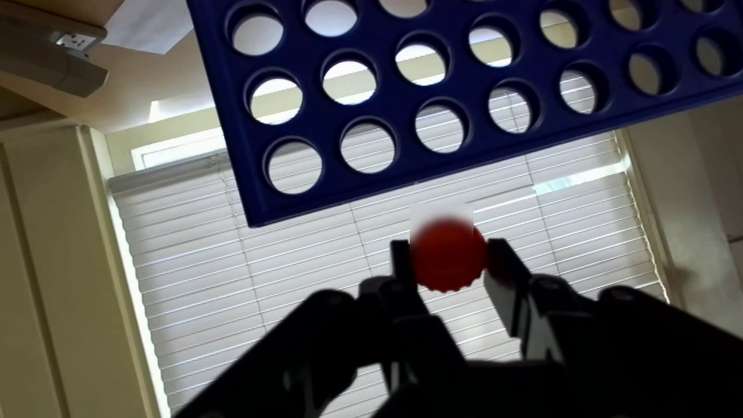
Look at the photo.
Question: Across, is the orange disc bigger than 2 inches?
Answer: No.

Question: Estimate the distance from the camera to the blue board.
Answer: About 7.5 inches.

